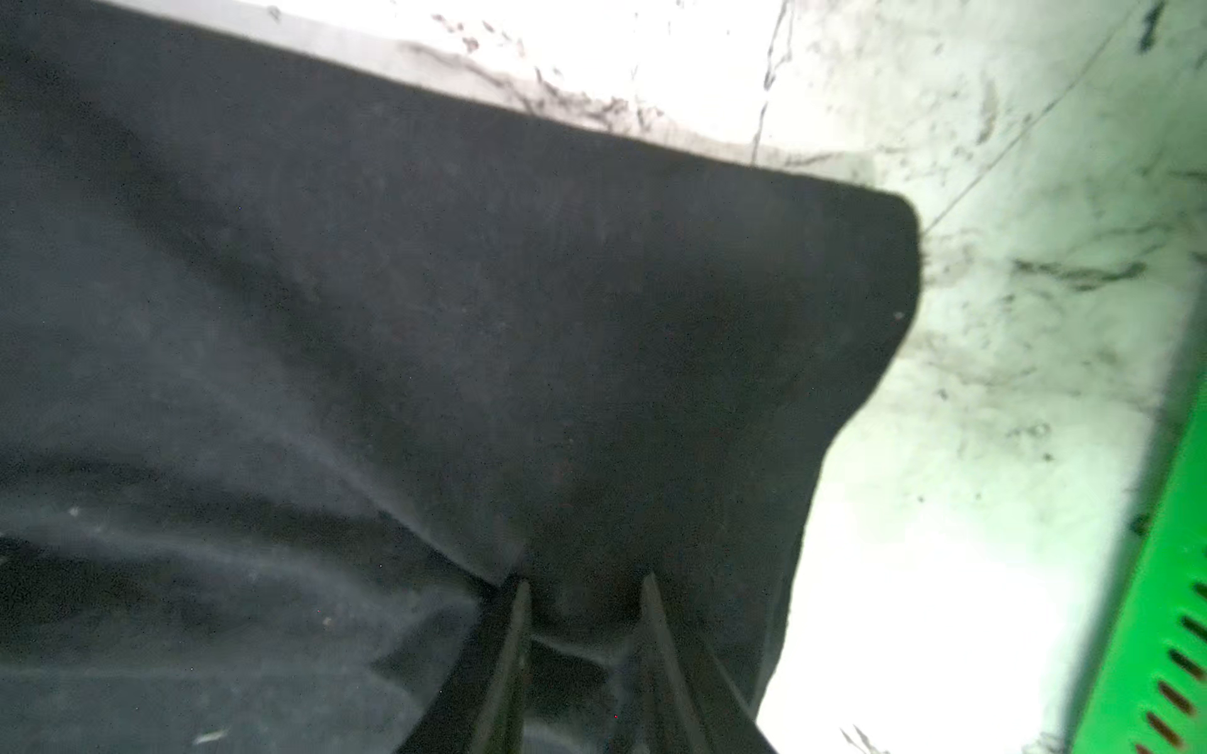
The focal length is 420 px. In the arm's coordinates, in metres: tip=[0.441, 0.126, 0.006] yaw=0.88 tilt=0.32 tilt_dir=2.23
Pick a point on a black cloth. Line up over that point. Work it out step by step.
Black cloth: at (408, 344)
Where the gripper would land: (591, 608)
Error right in the picture ≈ -0.037 m
Error up in the picture ≈ 0.057 m
Picture right, in the arm's axes = (cos(yaw), sin(yaw)) = (cos(0.88), sin(0.88)) = (0.637, 0.771)
Picture up, in the arm's axes = (-sin(yaw), cos(yaw)) = (-0.771, 0.637)
Move = error right · picture right + error up · picture up = -0.037 · (0.637, 0.771) + 0.057 · (-0.771, 0.637) = (-0.068, 0.008) m
Goal = tip + move = (0.441, 0.126) + (-0.068, 0.008) = (0.373, 0.134) m
Distance to move = √((-0.068)² + 0.008²) = 0.068 m
Lined up already (within 0.02 m)? 0.068 ≥ 0.02, so no
